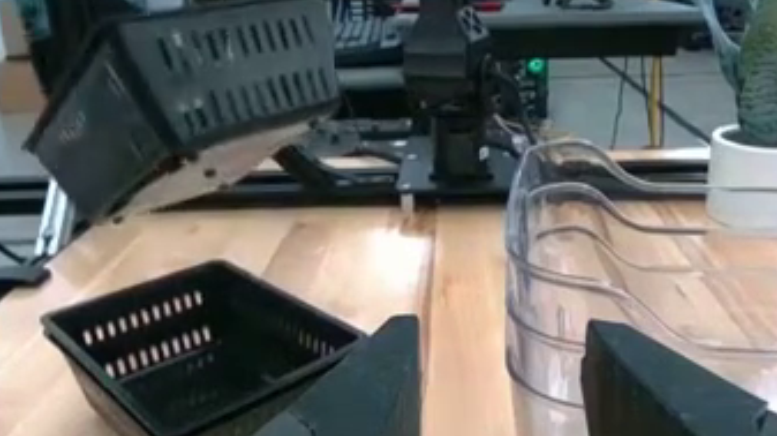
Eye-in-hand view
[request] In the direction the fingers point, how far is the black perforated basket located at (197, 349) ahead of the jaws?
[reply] 12.2 in forward.
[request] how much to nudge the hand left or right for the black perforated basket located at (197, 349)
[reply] From here, 6.4 in to the left.
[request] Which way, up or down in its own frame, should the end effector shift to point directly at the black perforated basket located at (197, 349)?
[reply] It's down in the gripper's frame.
